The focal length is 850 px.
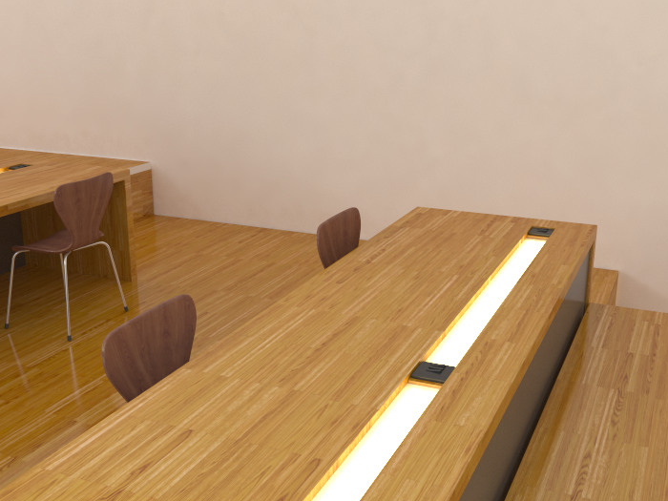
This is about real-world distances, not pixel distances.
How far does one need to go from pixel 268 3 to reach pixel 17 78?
2.12 m

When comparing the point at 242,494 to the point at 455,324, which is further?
the point at 455,324

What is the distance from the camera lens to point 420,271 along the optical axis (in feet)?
9.14

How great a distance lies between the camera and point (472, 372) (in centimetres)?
203

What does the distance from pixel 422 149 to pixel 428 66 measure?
1.60 feet

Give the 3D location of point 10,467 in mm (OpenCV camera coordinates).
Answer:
(-1050, 703, 2759)

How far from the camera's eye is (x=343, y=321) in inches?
92.6

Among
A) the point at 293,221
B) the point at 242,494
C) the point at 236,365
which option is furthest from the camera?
the point at 293,221

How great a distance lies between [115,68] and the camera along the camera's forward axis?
5804 millimetres

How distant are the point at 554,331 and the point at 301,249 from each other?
8.76ft

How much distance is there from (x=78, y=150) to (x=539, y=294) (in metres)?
4.40

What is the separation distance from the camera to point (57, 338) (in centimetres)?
381

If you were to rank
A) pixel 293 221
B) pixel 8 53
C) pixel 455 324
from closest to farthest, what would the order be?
pixel 455 324, pixel 293 221, pixel 8 53

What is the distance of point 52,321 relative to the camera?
13.1ft

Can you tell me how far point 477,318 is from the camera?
2437 millimetres

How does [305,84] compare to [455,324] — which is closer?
[455,324]

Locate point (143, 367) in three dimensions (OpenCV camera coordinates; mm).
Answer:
(-481, 297, 2146)

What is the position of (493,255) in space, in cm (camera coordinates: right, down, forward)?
(56, 2, 297)

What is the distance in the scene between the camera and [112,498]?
4.97ft

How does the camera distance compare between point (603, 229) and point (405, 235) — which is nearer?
point (405, 235)

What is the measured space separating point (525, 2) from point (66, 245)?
273 centimetres

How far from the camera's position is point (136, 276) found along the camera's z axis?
4.60 metres

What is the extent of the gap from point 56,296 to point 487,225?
227cm
